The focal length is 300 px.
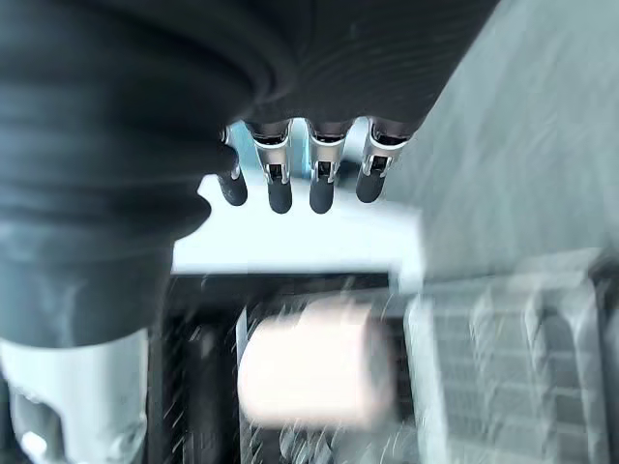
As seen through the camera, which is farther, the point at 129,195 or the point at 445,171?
the point at 445,171

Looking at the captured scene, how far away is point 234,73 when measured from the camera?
5.6cm

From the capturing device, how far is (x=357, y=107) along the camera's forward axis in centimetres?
7.7

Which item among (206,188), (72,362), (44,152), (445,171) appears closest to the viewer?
(44,152)

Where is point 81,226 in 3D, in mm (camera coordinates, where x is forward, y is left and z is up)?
(51, 36, 4)

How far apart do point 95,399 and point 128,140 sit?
62 mm

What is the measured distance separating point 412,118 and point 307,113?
0.030 metres

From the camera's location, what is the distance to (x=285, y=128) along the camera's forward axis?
0.404ft

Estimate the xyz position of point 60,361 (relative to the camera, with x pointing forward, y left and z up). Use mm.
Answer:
(67, 51, -25)

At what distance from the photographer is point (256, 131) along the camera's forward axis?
0.123m

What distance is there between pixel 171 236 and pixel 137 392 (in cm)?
4.3

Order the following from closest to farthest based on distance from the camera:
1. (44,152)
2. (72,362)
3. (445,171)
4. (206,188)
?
(44,152), (72,362), (206,188), (445,171)

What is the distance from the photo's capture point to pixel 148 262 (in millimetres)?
64

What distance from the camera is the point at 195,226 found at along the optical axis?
7.0cm

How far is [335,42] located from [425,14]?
0.63 inches

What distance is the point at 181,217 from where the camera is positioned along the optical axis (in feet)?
0.209

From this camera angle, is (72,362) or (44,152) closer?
(44,152)

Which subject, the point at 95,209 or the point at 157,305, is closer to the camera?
the point at 95,209

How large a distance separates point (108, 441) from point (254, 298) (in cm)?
30.1

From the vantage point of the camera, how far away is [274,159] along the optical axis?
14.5 cm

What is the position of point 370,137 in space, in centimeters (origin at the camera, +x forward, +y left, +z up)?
(12.6, -3.2, 4.6)

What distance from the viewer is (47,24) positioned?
0.123 ft

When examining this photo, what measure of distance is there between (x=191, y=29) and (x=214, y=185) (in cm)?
32.3
